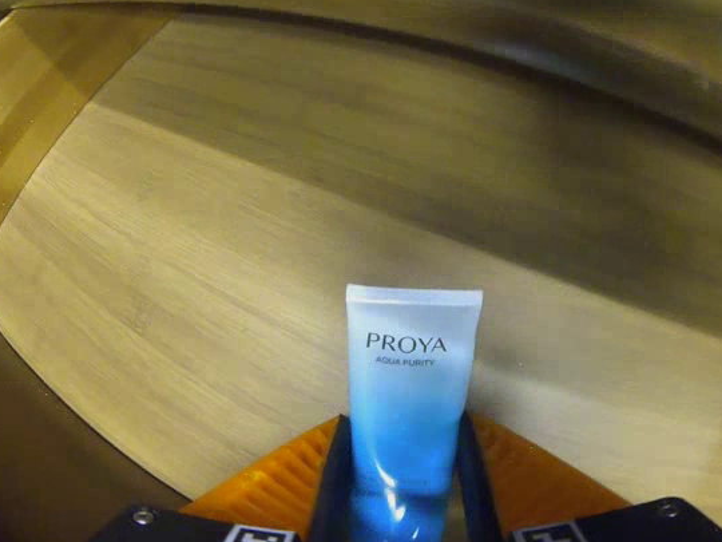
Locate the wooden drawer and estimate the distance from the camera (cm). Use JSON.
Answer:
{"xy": [388, 246], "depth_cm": 17.4}

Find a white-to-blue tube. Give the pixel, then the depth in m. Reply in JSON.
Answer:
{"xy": [408, 420], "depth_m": 0.119}

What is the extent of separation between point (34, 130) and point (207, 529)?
0.923 ft

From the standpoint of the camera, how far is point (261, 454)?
0.150m

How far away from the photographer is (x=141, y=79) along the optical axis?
239 mm

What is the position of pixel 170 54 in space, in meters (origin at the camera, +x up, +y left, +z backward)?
(0.164, 0.134, -0.244)

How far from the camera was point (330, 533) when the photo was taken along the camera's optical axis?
86 mm

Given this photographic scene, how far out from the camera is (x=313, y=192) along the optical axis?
0.188 metres

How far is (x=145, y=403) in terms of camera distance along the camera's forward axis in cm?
16.2

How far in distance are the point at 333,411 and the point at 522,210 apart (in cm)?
11.8

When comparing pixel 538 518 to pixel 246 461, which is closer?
pixel 538 518

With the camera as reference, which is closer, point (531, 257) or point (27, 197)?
point (531, 257)

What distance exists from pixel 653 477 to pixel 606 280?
0.313 ft

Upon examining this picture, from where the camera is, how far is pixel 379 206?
0.594 feet

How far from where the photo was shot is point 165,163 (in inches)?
8.16

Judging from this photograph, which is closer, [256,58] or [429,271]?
[429,271]

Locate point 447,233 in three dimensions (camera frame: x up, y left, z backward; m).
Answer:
(0.017, -0.034, -0.173)

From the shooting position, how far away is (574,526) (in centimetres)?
6.6

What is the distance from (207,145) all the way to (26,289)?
142mm
